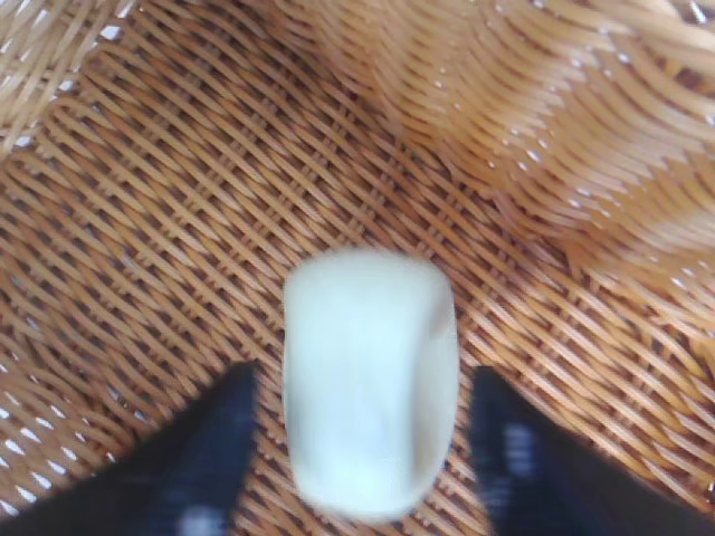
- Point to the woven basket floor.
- [168, 189]
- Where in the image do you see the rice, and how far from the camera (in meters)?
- I don't see the rice anywhere in the frame.
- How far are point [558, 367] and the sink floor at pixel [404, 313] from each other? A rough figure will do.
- I'd need a view that shows the sink floor, and this one doesn't.
